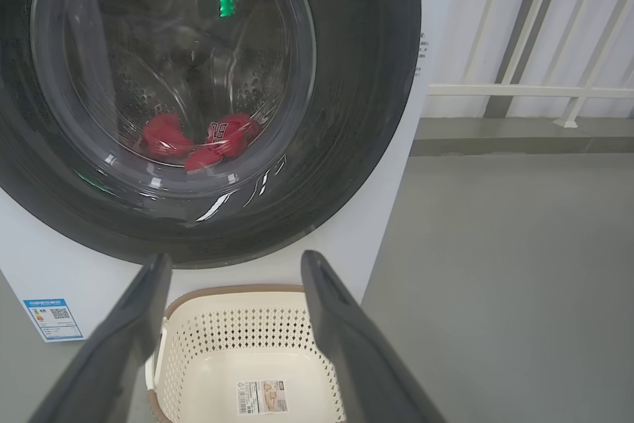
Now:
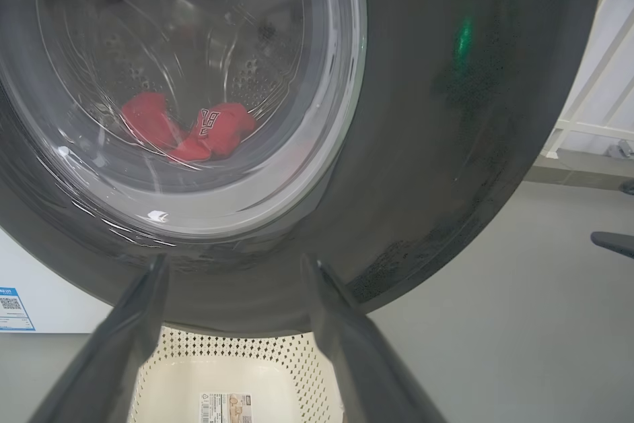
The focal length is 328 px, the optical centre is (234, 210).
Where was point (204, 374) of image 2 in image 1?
[239, 365]
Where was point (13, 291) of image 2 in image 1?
[62, 301]
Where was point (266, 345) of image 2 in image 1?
[294, 334]
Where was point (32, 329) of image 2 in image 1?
[80, 335]
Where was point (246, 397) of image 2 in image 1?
[279, 383]
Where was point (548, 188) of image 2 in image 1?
[571, 158]
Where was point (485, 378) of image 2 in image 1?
[515, 350]
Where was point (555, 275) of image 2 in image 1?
[583, 244]
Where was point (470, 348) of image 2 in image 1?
[497, 322]
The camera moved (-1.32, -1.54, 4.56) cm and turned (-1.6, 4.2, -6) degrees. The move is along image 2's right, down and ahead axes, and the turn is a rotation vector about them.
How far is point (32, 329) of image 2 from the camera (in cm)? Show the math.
In image 1: (80, 335)
Lens distortion: small
Corrected for the turn = (80, 335) rotated by (1.6, -4.2, 6) degrees = (39, 311)
Disparity in y = 311 - 329 = -18 px
Pixels from centre = 311 - 210 = 101 px
Depth = (focal length × move down - pixels from centre × move ahead) / disparity = (328 × (-1.54) - 101 × 4.56) / (-18) = (-505.12 - 460.56) / (-18) = -965.68 / (-18) = 53.6 cm
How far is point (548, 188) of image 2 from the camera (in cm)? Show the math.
In image 1: (571, 158)
Lens distortion: too large to triangulate
Depth by eye ≈ 118.3 cm
